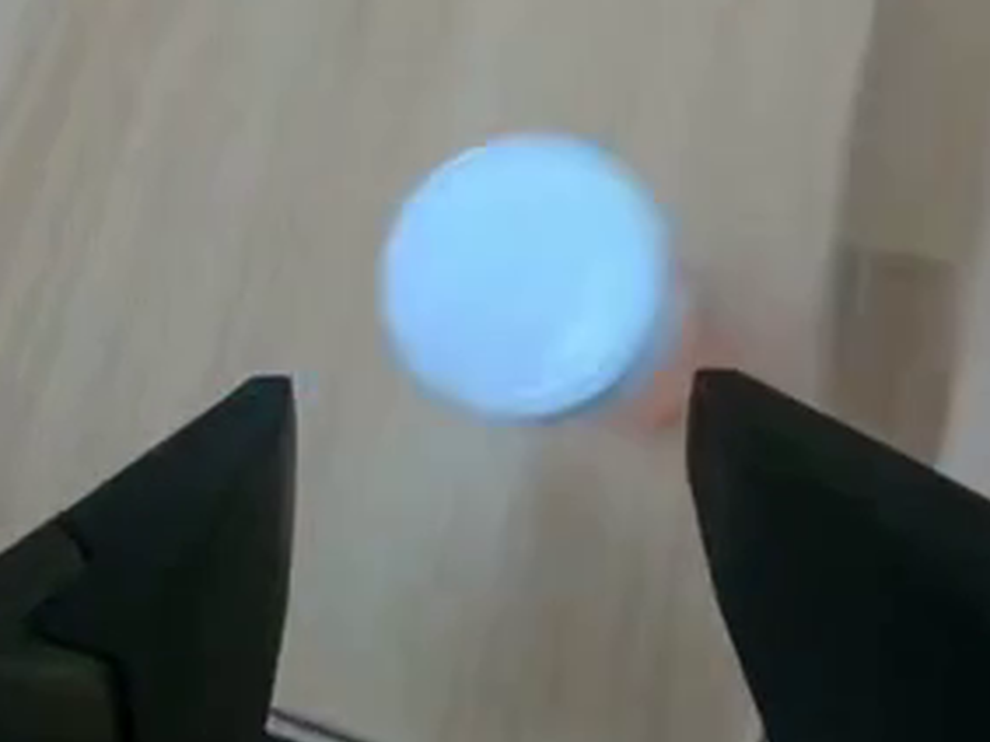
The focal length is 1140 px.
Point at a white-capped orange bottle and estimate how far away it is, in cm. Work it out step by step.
Position in the image: (522, 274)
Endpoints: (379, 280), (683, 280)
Span in the image = 683 - 379 = 304 px
Physical span: about 2.8 cm
Distance = focal length * physical span / span in the image = 1140 * 2.8 / 304 = 10.5 cm
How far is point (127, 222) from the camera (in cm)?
19.2
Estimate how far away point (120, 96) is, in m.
0.20
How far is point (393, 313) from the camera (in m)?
0.11
